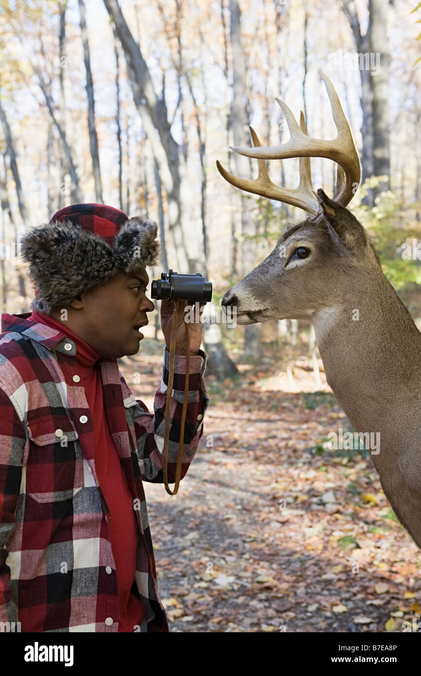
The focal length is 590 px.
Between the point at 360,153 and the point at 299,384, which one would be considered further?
the point at 360,153

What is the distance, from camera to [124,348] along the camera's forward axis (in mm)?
2307

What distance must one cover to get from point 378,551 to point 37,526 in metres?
3.93

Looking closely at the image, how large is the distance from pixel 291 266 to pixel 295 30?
88.0ft

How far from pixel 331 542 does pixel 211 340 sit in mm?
8871

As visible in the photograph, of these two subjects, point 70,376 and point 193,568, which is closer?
point 70,376

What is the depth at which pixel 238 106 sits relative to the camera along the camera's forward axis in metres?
15.5

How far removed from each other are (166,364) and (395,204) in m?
8.52

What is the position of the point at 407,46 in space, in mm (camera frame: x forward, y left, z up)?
(33938, -11366, 16804)

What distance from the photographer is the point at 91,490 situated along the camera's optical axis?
205 cm

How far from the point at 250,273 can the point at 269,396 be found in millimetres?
9100

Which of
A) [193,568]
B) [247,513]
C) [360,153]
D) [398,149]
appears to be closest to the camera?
[193,568]

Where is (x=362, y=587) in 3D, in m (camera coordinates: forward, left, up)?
(4.56, -1.18, -1.93)

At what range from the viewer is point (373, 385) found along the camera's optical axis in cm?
274

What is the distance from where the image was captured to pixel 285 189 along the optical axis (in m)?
3.47

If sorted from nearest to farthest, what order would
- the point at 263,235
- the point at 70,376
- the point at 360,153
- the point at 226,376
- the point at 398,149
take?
the point at 70,376
the point at 263,235
the point at 226,376
the point at 360,153
the point at 398,149

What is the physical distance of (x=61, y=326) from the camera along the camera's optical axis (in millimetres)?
2244

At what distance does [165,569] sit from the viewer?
524cm

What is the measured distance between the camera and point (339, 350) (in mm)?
2848

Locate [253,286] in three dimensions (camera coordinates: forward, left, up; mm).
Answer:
(3109, -227, 271)

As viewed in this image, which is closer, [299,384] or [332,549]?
[332,549]

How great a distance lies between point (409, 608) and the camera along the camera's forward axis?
13.6ft

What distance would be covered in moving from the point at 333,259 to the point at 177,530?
407cm
